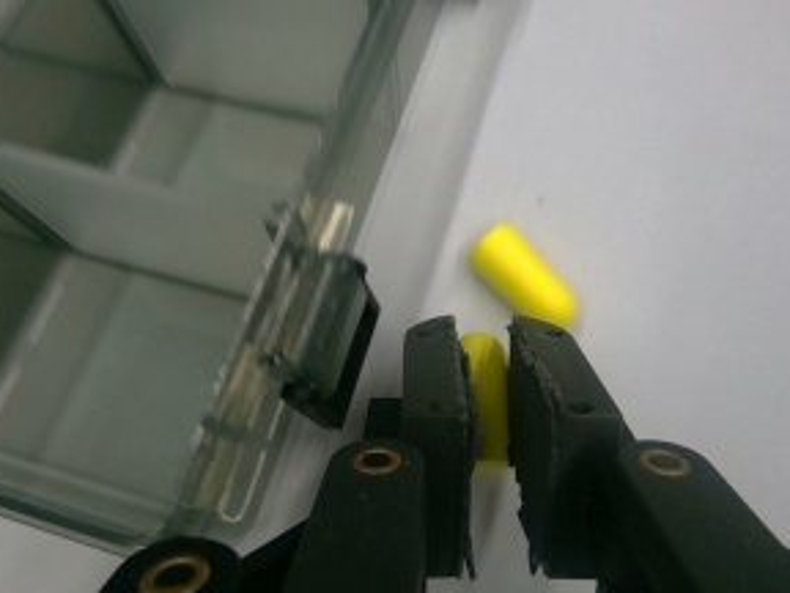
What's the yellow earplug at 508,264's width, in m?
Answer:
About 0.011 m.
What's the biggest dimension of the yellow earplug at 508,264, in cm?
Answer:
About 2.5 cm.
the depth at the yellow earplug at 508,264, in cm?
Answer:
About 12.3 cm.
